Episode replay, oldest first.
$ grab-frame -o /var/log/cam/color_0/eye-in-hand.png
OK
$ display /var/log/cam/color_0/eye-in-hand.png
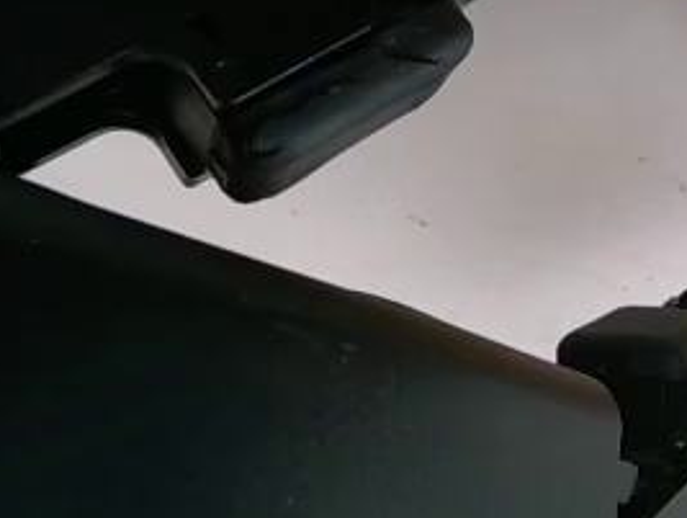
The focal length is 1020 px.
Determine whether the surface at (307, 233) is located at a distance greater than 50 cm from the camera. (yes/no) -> No.
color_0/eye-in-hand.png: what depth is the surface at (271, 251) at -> I'd estimate 35.5 cm.
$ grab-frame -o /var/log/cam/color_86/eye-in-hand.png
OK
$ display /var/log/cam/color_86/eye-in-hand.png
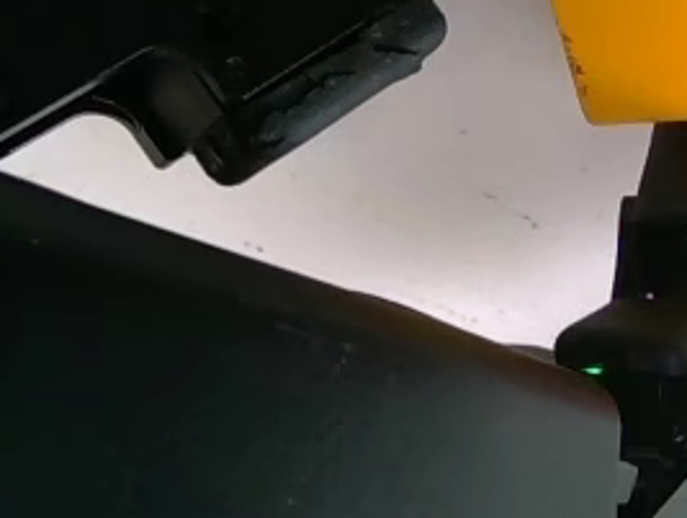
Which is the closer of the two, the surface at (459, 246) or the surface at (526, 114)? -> The surface at (526, 114) is closer to the camera.
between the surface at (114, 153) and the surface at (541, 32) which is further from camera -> Farther: the surface at (114, 153)
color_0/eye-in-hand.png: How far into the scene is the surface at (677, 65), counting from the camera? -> Its depth is about 23.3 cm.
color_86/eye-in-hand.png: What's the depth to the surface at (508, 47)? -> 20.9 cm or so.
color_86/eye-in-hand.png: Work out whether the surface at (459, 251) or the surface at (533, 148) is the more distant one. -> The farther one is the surface at (459, 251).
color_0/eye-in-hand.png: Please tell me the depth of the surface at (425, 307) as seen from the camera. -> Around 36.1 cm.
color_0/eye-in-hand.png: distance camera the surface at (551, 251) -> The camera is 31.2 cm from the surface at (551, 251).
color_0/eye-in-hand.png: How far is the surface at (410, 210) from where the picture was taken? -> That's 31.5 cm.
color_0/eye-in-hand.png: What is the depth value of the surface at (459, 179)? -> 29.5 cm from the camera.
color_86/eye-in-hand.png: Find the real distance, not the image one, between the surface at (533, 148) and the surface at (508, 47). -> Close to 3.4 cm.
